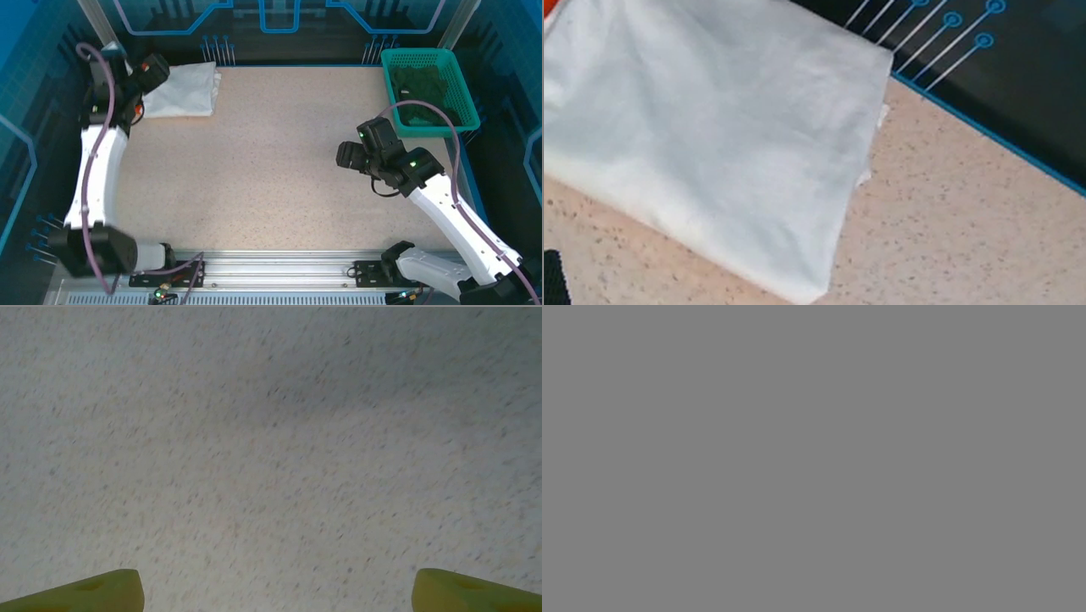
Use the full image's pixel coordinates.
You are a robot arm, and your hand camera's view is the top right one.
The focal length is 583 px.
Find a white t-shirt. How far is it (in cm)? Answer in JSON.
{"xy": [695, 115], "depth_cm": 41.5}
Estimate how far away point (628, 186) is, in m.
0.373
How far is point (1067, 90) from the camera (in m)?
0.557
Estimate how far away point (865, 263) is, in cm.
46.8
